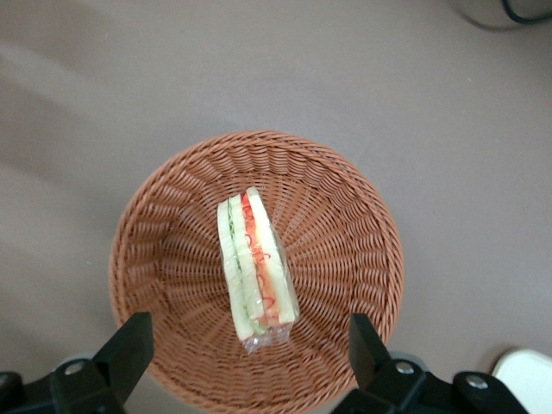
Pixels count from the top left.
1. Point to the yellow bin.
No yellow bin in view
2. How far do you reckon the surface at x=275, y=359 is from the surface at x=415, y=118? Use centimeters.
~31.9 cm
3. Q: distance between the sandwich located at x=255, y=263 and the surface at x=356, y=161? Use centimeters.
~18.0 cm
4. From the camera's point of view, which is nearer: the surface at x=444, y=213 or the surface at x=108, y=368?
The surface at x=108, y=368
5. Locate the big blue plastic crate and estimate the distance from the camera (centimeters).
No big blue plastic crate in view
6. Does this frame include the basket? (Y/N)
Y
